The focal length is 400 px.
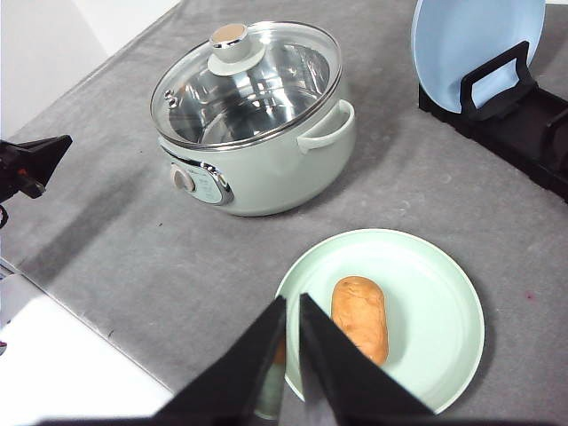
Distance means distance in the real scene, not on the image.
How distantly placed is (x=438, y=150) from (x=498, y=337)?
249mm

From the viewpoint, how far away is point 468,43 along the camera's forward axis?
0.51m

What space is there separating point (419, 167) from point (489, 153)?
8.5 centimetres

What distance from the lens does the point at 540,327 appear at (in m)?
0.37

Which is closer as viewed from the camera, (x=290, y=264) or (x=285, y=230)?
(x=290, y=264)

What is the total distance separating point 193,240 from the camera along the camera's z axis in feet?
1.74

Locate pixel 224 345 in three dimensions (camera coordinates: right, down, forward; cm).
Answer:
(-7.2, 14.3, 43.1)

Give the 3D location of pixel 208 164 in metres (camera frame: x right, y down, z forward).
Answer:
(-0.092, -0.052, 0.443)

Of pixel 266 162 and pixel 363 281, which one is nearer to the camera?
pixel 363 281

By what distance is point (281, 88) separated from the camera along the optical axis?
571 mm

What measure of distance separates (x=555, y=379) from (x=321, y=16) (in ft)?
2.41

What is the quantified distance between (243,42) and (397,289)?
1.030 feet

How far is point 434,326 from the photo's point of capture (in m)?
0.39

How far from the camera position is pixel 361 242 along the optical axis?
448 mm

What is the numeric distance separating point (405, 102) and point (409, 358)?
14.88 inches

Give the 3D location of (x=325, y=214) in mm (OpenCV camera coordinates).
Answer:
(42, 3, 506)

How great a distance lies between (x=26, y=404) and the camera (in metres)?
0.44

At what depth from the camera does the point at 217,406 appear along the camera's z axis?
69 millimetres

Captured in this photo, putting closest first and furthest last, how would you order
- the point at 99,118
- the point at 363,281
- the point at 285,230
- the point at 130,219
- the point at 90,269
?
the point at 363,281, the point at 285,230, the point at 90,269, the point at 130,219, the point at 99,118

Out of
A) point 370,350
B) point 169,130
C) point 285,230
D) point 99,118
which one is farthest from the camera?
point 99,118

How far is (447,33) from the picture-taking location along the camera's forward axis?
19.53 inches

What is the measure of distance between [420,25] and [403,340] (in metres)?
0.35

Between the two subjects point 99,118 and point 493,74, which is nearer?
point 493,74
